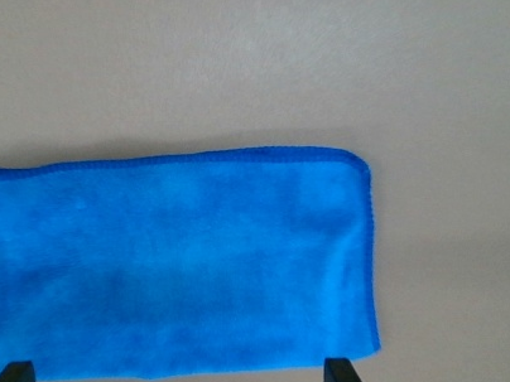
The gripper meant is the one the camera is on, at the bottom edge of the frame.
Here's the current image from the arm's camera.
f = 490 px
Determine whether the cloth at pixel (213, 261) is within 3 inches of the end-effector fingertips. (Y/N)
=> N
